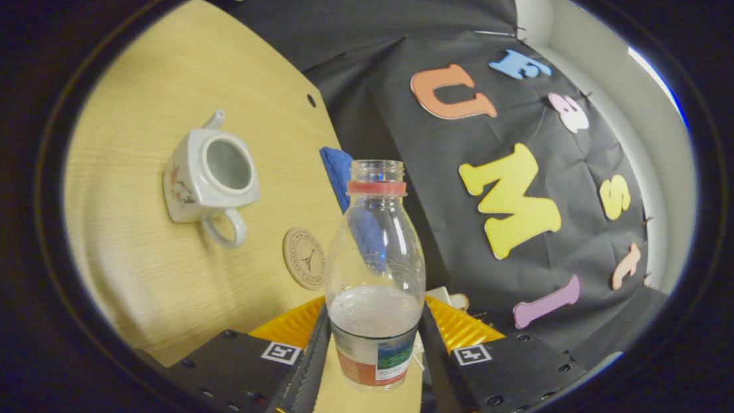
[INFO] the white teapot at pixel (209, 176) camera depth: 10.4 centimeters.
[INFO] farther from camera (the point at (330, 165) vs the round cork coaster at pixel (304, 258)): The point at (330, 165).
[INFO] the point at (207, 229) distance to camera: 14.0 centimeters.
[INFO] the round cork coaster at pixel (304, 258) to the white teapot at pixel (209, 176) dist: 19.6 centimeters.
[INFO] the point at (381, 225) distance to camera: 10.9 centimeters.
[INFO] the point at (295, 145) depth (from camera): 42.3 centimeters.
